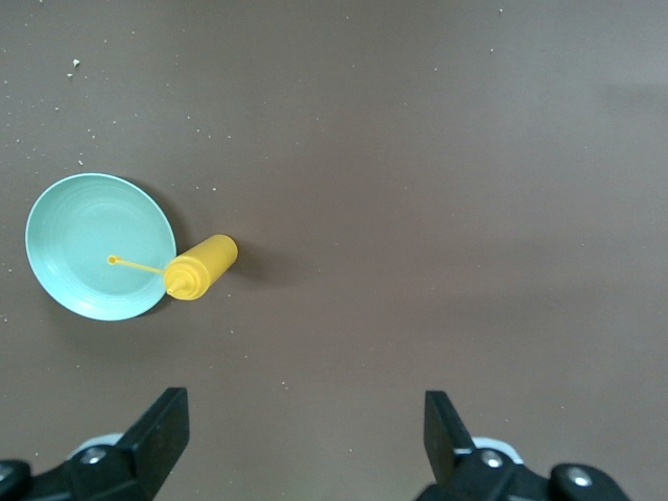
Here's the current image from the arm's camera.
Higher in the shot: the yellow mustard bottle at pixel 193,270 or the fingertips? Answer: The yellow mustard bottle at pixel 193,270 is higher in the shot.
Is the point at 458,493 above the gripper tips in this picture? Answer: No.
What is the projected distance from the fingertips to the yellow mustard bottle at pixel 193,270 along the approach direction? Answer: Close to 25.0 cm.
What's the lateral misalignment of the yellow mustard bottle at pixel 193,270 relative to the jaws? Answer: 13.2 cm left to line up with the yellow mustard bottle at pixel 193,270.
